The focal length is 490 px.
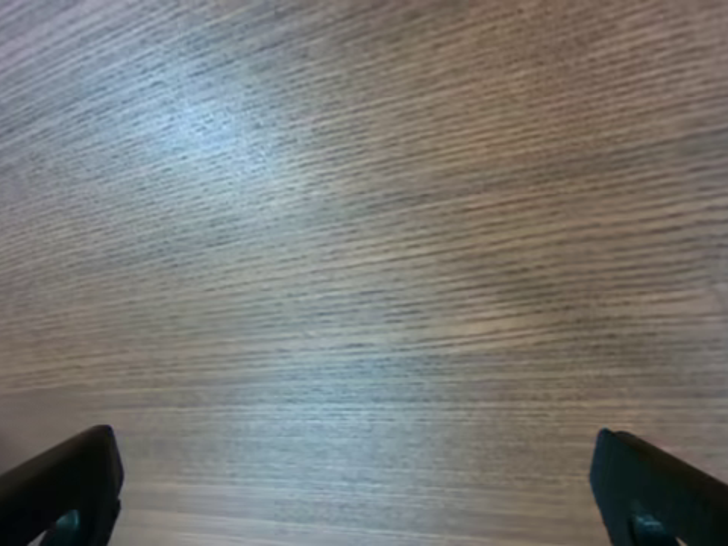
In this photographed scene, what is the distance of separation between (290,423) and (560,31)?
0.165 m

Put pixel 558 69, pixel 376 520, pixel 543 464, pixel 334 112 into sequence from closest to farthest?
pixel 558 69 → pixel 334 112 → pixel 543 464 → pixel 376 520

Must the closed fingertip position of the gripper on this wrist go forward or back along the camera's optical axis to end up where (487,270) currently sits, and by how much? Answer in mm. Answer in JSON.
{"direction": "forward", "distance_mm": 55}

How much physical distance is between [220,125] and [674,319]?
150mm

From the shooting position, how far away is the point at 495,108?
0.434 ft

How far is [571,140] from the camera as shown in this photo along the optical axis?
0.424 ft

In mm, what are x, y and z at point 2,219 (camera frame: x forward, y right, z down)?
(209, -154, -23)

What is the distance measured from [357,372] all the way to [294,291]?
3.7 cm

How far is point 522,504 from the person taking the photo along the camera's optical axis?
179mm

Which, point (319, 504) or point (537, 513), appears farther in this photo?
point (319, 504)

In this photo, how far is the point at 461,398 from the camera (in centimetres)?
17.0

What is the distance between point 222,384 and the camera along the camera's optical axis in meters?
0.204

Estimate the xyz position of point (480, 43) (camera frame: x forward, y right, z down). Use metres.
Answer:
(0.127, 0.030, -0.060)

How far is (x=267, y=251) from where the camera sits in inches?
6.79

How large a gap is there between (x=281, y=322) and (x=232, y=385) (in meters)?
0.042

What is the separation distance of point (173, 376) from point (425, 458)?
0.365ft

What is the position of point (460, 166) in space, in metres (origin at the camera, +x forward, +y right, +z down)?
(0.141, 0.028, -0.031)

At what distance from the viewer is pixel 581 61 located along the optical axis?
122mm

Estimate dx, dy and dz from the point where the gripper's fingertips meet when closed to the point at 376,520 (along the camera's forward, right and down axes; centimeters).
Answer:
(11.1, 0.5, 7.0)

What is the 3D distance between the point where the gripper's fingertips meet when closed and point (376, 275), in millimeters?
76

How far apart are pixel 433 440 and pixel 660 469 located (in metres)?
0.113

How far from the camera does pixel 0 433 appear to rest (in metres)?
0.273

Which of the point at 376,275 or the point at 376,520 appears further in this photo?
the point at 376,520

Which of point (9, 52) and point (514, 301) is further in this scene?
point (9, 52)

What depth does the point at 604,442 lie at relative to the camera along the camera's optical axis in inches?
3.61

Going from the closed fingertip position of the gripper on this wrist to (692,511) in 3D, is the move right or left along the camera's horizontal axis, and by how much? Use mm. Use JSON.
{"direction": "right", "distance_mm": 45}

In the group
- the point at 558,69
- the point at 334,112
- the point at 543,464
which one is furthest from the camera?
the point at 543,464
